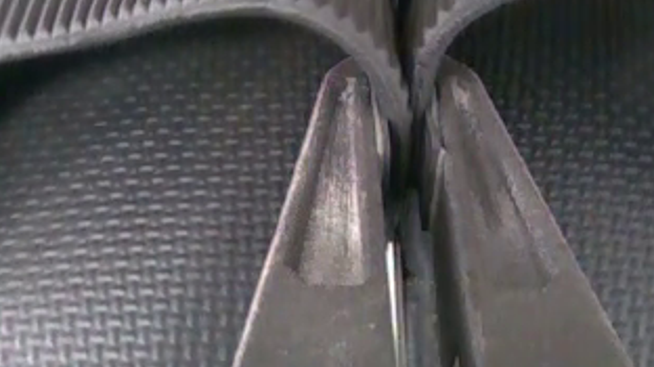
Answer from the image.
depth of the black slippers at <166, 114> (millimetres) = 143
the spot at <198, 124> z-depth (millimetres) = 142
sensor-to-spot at <263, 137> distance (millimetres) = 138
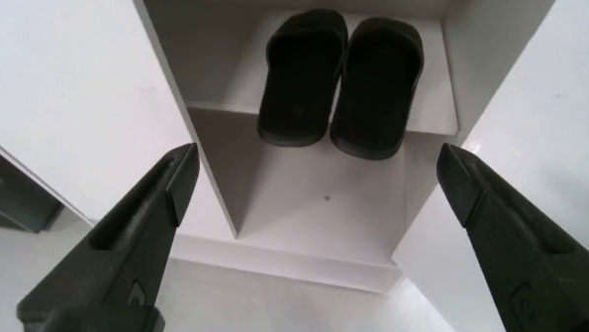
depth of the spot at <393, 42> (millimetres) = 338
the spot at <219, 234> z-depth (millimetres) = 521
sensor-to-spot at <396, 276> distance (millimetres) = 534
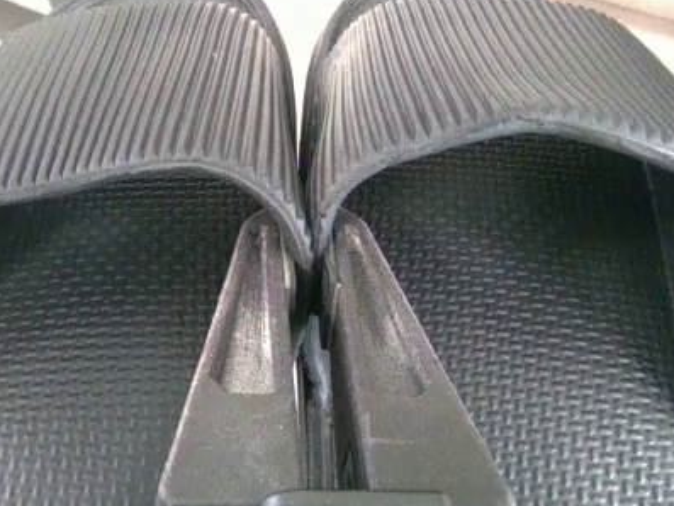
depth of the spot at <506, 406> (millimetres) = 121
the spot at <491, 179> z-depth (millimetres) = 138
sensor-to-spot at <596, 172> distance (millimetres) = 137
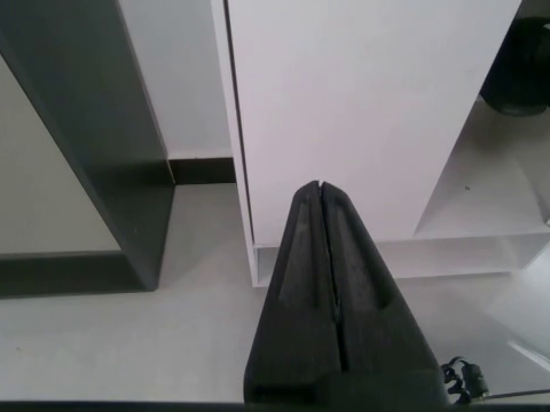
depth of the floor at <96, 332> (millimetres) = 611
the spot at <384, 71> z-depth (millimetres) = 345
sensor-to-spot at <407, 236> distance (millimetres) = 546
